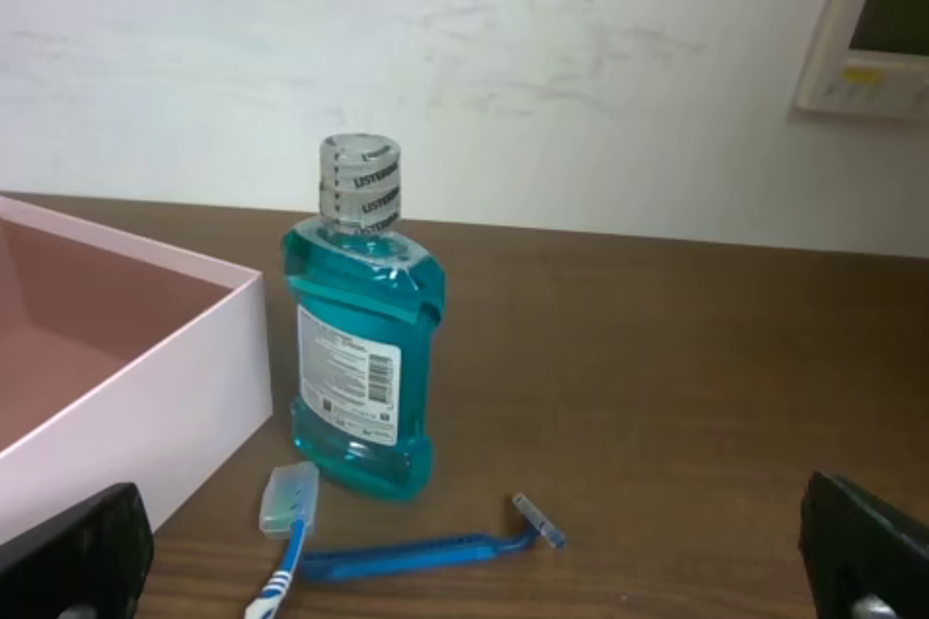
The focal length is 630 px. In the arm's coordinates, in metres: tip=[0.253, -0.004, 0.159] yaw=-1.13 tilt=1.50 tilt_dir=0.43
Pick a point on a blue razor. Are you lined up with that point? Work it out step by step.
Blue razor: at (330, 567)
Going straight down, the gripper lands: below the image
Gap right in the image ≈ -0.039 m
Gap up in the image ≈ 0.112 m
Image right, in the arm's axes = (cos(yaw), sin(yaw)) = (cos(-1.13), sin(-1.13)) = (0.427, -0.904)
Image up, in the arm's axes = (-sin(yaw), cos(yaw)) = (0.904, 0.427)
Move = gap right · image right + gap up · image up = -0.039 · (0.427, -0.904) + 0.112 · (0.904, 0.427) = (0.085, 0.083) m
Goal = tip + move = (0.253, -0.004) + (0.085, 0.083) = (0.338, 0.079) m
Distance to move = √(0.085² + 0.083²) = 0.119 m
Lined up (within 0.02 m)? 0.119 ≥ 0.02, so no
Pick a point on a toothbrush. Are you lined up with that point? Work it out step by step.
Toothbrush: at (287, 512)
Going straight down, the gripper lands: below the image
Gap right in the image ≈ -0.063 m
Gap up in the image ≈ 0.140 m
Image right, in the arm's axes = (cos(yaw), sin(yaw)) = (cos(-1.13), sin(-1.13)) = (0.427, -0.904)
Image up, in the arm's axes = (-sin(yaw), cos(yaw)) = (0.904, 0.427)
Move = gap right · image right + gap up · image up = -0.063 · (0.427, -0.904) + 0.140 · (0.904, 0.427) = (0.100, 0.117) m
Goal = tip + move = (0.253, -0.004) + (0.100, 0.117) = (0.353, 0.113) m
Distance to move = √(0.100² + 0.117²) = 0.154 m
Lined up (within 0.02 m)? 0.154 ≥ 0.02, so no
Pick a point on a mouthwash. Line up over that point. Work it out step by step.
Mouthwash: at (365, 277)
Going straight down, the gripper lands: below the image
Gap right in the image ≈ -0.032 m
Gap up in the image ≈ 0.158 m
Image right, in the arm's axes = (cos(yaw), sin(yaw)) = (cos(-1.13), sin(-1.13)) = (0.427, -0.904)
Image up, in the arm's axes = (-sin(yaw), cos(yaw)) = (0.904, 0.427)
Move = gap right · image right + gap up · image up = -0.032 · (0.427, -0.904) + 0.158 · (0.904, 0.427) = (0.129, 0.096) m
Goal = tip + move = (0.253, -0.004) + (0.129, 0.096) = (0.382, 0.092) m
Distance to move = √(0.129² + 0.096²) = 0.161 m
Lined up already (within 0.02 m)? 0.161 ≥ 0.02, so no
